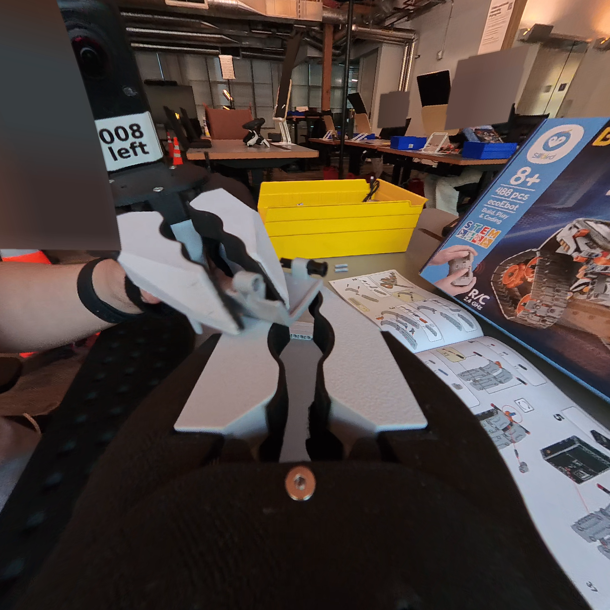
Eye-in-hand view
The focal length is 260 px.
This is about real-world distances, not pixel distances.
Q1. What is the Euclidean distance between the spot at (176, 170) and the spot at (511, 1)?
A1. approximately 3840 millimetres

Q2. Let me check the distance from the spot at (300, 1) to the spot at (433, 0).
A2. approximately 2509 millimetres

Q3. distance from camera to the spot at (433, 0)?
A3. approximately 4820 millimetres

Q4. From the camera, how far is the spot at (459, 358)?
A4. approximately 267 millimetres

Q5. Which sits in front relative to the camera, the spot at (511, 1) or the spot at (176, 170)?
A5. the spot at (176, 170)

Q6. The spot at (300, 1) or the spot at (140, 113): which one is nearer the camera?
A6. the spot at (140, 113)

Q7. Find the distance between the spot at (362, 400) and the camera.
A7. approximately 71 millimetres

